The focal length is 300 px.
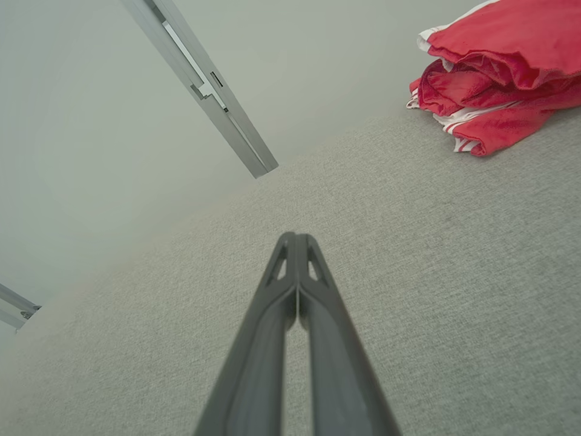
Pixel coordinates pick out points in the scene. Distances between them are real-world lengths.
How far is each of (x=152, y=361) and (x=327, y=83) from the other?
2.032 ft

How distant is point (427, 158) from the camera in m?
0.278

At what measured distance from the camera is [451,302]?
178mm

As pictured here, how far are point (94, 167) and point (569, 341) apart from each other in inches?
35.32

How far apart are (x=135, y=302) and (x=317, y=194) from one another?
258 millimetres

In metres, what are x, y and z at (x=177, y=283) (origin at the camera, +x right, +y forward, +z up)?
(-0.130, 0.342, -0.076)

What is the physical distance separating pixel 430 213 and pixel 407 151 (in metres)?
0.097

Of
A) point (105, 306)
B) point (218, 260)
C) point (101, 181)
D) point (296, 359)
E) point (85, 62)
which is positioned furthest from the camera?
point (101, 181)

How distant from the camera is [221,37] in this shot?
600mm

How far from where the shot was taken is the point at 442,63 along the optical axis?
0.310 m

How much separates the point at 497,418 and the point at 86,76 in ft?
2.716

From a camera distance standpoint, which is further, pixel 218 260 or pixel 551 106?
pixel 218 260

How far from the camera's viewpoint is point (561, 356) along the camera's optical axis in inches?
5.42

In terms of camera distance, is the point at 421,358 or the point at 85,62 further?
the point at 85,62

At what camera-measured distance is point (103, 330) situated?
35.6 cm

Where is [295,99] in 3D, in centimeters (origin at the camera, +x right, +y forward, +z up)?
(1.0, 68.1, 27.1)

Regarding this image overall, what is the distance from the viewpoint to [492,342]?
0.509 ft

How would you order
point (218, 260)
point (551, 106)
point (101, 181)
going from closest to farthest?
point (551, 106) → point (218, 260) → point (101, 181)

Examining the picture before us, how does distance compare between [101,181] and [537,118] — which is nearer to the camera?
[537,118]

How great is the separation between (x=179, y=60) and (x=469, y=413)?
719 mm

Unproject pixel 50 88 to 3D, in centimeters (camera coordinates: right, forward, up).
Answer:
(-52.8, 63.2, 28.6)

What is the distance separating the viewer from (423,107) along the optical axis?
326 mm

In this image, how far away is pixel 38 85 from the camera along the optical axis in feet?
2.057
